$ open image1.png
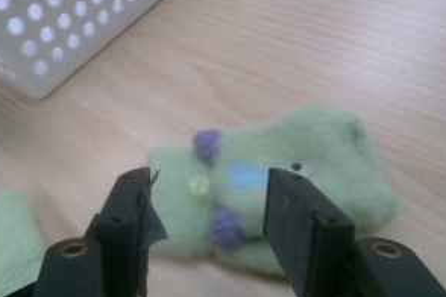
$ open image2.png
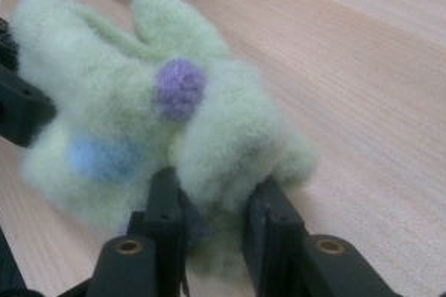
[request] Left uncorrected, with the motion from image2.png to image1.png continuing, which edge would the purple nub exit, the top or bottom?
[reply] bottom
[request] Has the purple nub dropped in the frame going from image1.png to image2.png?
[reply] no
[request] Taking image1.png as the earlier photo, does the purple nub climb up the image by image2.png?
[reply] yes
